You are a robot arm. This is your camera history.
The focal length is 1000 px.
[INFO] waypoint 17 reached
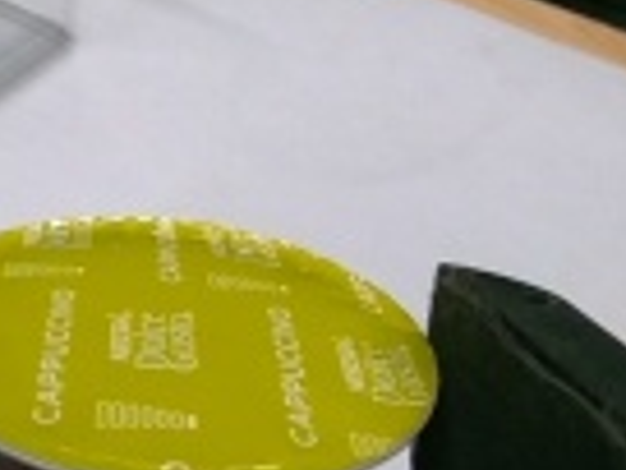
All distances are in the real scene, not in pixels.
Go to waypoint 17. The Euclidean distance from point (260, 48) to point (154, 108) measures 5.4 centimetres.
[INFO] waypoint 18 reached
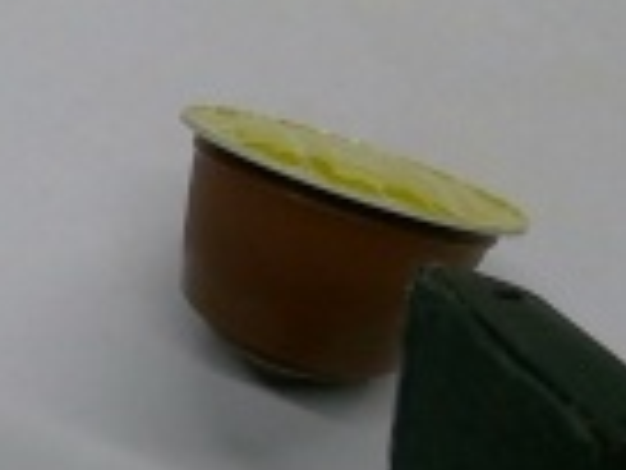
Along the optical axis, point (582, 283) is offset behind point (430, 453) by 10.1 centimetres.
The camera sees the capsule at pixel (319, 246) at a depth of 14.1 centimetres.
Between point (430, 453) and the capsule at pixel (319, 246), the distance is 5.0 centimetres.
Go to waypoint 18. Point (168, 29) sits 23.4 centimetres from the camera.
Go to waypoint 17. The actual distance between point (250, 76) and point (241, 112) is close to 2.1 centimetres.
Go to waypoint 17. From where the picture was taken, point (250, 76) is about 35.3 centimetres away.
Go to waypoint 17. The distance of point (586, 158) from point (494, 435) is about 27.6 centimetres.
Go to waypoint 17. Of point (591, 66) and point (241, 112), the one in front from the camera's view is point (241, 112).
